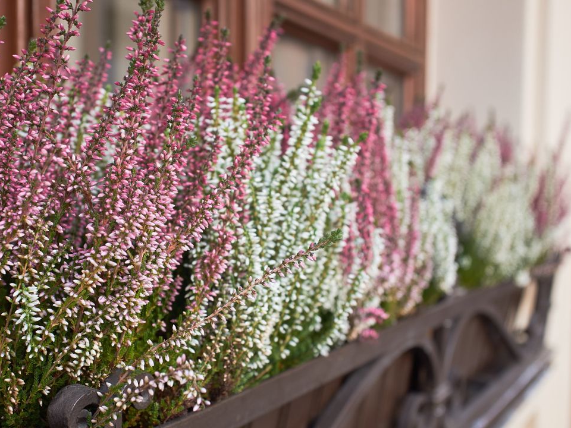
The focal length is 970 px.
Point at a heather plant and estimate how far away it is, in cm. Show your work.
Pixel: (271, 232)
Opposite edges: (262, 378), (316, 68)
Size in pixels = √((316 − 262)² + (378 − 68)²) = 315 px
Real size ≈ 24.5 cm
Distance from the camera = focal length × real size ÷ size in pixels = 970 × 24.5 ÷ 315 = 75.4 cm
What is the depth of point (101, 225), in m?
0.632
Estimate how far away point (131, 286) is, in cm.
63.5
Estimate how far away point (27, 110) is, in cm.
62.0
